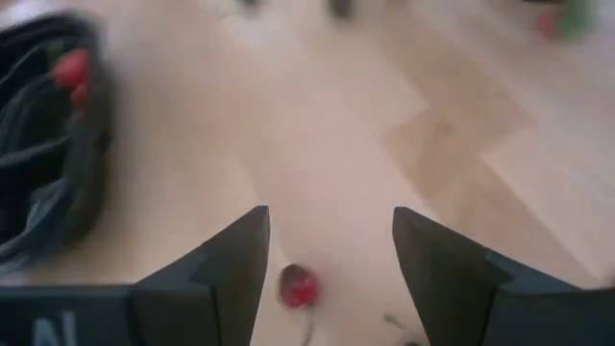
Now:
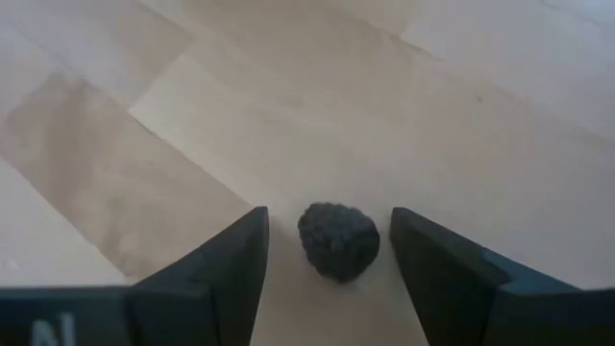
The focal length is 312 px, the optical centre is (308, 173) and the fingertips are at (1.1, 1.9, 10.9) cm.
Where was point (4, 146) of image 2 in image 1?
[386, 148]
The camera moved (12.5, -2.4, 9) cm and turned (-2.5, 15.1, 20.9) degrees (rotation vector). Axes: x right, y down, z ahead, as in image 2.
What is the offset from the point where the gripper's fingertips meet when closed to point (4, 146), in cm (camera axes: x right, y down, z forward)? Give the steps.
Match in image 1: (386, 148)
Lens distortion: small
Corrected for the turn = (386, 148) rotated by (2.5, -15.1, -20.9) degrees = (288, 124)
Parallax in x = 288 - 4 = 284 px
Pixels from centre = 288 - 308 = -20 px
Depth = (focal length × move right - pixels from centre × move ahead) / parallax = (312 × 12.5 - (-20) × 9) / 284 = (3900 - (-180)) / 284 = 4080 / 284 = 14.4 cm
Right of the camera ≈ -14.2 cm
Down from the camera ≈ -1.3 cm
Offset = (right, down, depth) - fingertips = (-14.2, -1.3, 14.4) - (1.1, 1.9, 10.9) = (-15.3, -3.2, 3.5) cm
Is that point where the fingertips would close? no
